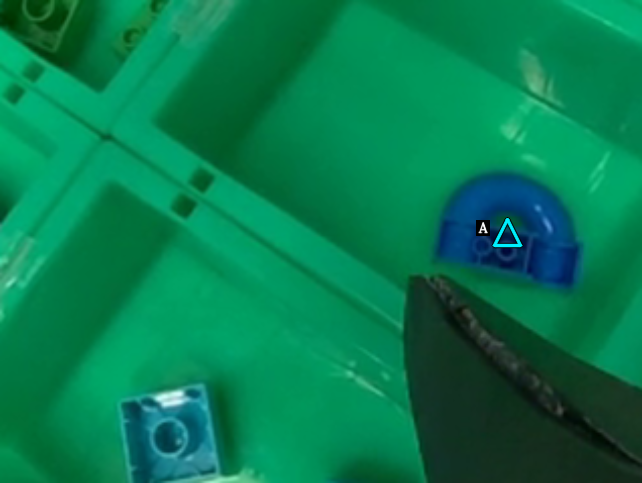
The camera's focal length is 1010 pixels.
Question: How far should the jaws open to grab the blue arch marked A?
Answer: 1.8 inches

